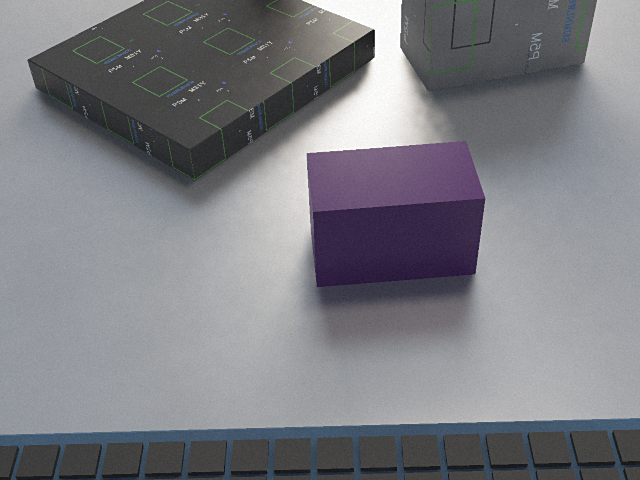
Need depth of the box at pixel (201, 72) from the camera. In centimeters, please.

59.6 cm.

What's the depth of the block at pixel (394, 213) in this frame? In centimeters, please.

44.6 cm.

At what distance from the camera does point (38, 23) appear? In centimeters, please.

70.5 cm.

I need to know if point (94, 167) is closer than 100 cm to the camera.

Yes.

Is point (484, 446) more remote from the camera than point (103, 29)?

No.

distance from camera to point (53, 115)? In centimeters, please.

60.9 cm.

